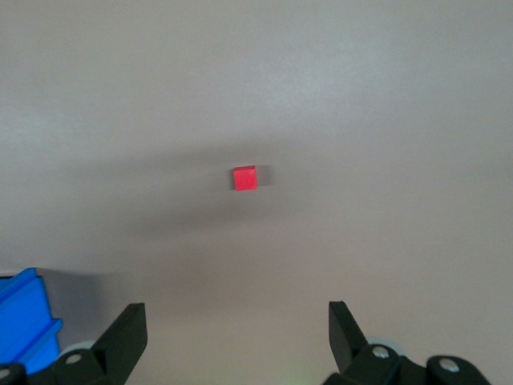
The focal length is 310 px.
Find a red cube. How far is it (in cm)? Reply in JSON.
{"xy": [244, 176], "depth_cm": 51.8}
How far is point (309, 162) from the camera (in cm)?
53.5
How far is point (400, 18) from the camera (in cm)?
47.2
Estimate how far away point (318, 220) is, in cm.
56.3
